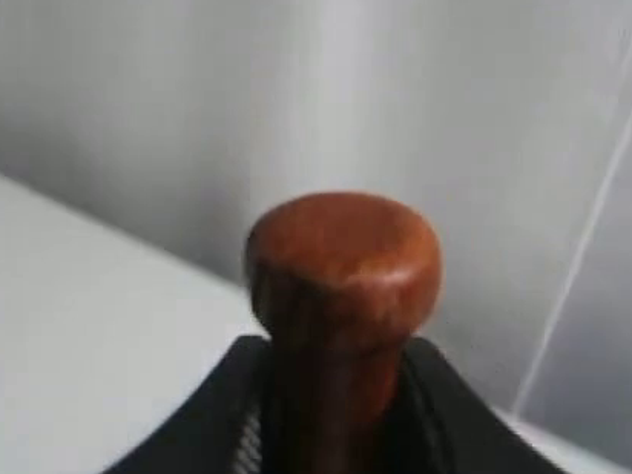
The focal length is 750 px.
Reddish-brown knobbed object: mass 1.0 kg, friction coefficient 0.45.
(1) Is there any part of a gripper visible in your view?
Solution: Yes, dark gripper fingers are visible at the bottom.
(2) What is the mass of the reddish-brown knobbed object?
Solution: 1.0 kg
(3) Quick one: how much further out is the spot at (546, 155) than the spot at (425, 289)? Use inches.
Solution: 15.6 inches
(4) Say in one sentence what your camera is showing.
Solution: A reddish-brown, knob-ended object that looks like a wooden pestle or handle stands between dark gripper fingers, in front of a blurry grey and white background.
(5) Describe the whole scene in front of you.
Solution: A glossy reddish-brown object with a rounded, flat-topped knob rises from the bottom of the view, with dark gripper fingers on either side of it. Behind it are a plain white surface on the left and a blurry grey backdrop, with a pale line running diagonally on the right. The image is soft and out of focus.
